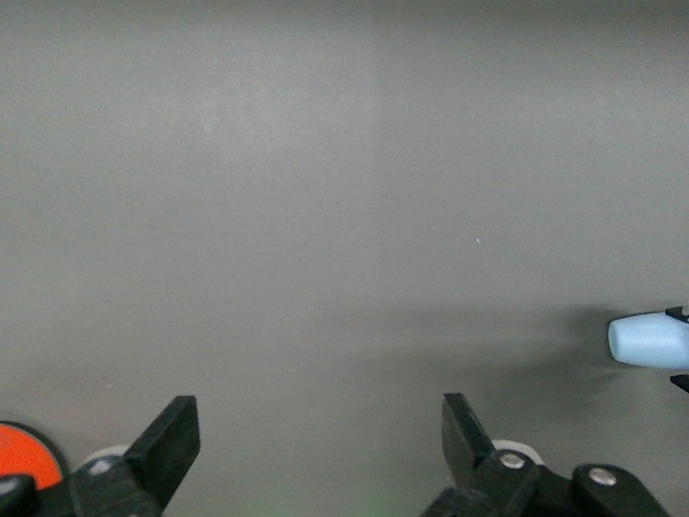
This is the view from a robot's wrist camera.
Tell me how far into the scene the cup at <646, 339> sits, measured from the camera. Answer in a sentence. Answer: The estimated depth of the cup at <646, 339> from the camera is 51.8 cm.
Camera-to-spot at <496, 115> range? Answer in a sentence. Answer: From the viewpoint of this photo, the spot at <496, 115> is 53.2 cm away.
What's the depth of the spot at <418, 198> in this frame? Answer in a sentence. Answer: The distance from the camera to the spot at <418, 198> is 54.9 cm.
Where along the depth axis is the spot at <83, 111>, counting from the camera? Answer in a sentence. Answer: The range from the camera to the spot at <83, 111> is 53.1 cm.
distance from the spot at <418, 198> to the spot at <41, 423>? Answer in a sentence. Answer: The 3D distance between the spot at <418, 198> and the spot at <41, 423> comes to 62.4 cm.
